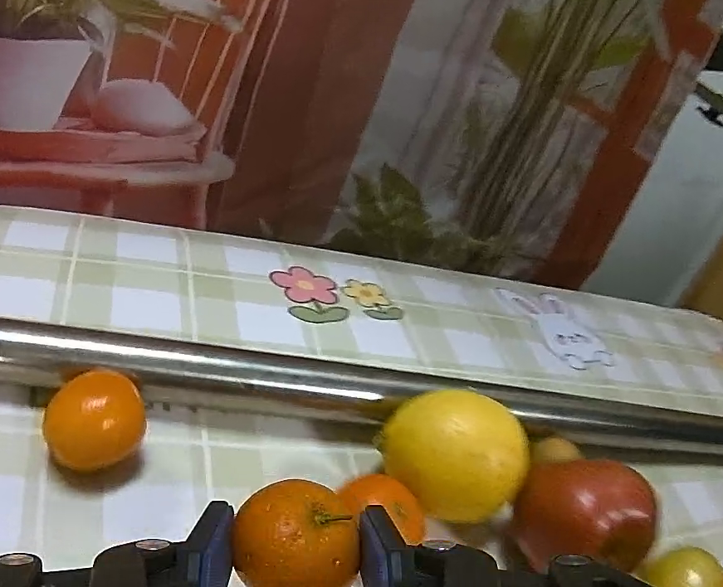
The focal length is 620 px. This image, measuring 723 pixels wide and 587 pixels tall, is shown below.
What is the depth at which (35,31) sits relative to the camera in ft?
1.32

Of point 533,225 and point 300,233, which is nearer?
point 300,233

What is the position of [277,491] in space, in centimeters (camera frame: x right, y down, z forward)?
(-2.0, 4.8, 14.6)

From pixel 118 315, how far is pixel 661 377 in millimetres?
391

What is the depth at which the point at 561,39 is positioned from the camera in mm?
561

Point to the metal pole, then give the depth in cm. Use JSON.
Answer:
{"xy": [221, 366], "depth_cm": 24.6}

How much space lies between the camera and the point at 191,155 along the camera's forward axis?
0.53 metres

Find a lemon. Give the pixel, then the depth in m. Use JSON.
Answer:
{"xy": [456, 453], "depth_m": 0.231}

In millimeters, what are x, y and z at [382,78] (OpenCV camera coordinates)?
(22, -196, 541)

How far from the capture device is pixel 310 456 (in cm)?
25.7

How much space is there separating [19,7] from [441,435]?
425mm

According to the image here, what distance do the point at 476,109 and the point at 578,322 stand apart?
0.801 feet

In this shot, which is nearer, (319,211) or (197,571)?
(197,571)

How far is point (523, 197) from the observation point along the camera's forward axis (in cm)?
67.0

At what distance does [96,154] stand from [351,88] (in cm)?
22.9

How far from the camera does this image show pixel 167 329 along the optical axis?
0.29 meters

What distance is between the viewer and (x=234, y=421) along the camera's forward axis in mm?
256

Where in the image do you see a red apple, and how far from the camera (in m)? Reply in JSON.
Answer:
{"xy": [586, 511], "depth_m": 0.220}

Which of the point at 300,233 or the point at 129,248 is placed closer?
the point at 129,248

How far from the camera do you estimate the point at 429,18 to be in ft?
1.69
